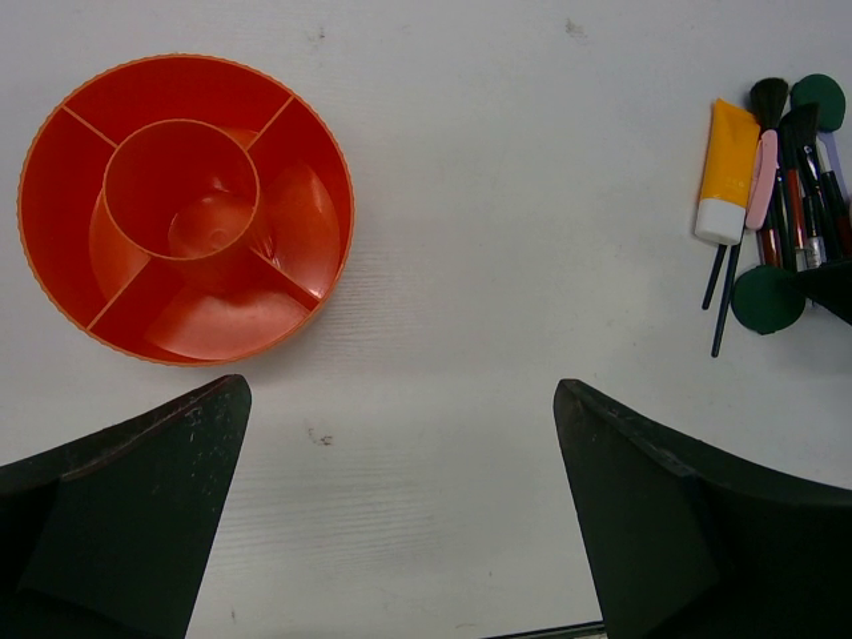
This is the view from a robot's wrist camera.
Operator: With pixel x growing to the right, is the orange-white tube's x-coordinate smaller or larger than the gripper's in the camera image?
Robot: larger
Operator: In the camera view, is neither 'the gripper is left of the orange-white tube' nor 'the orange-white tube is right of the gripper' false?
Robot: yes
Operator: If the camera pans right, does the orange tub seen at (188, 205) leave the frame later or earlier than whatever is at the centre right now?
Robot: earlier
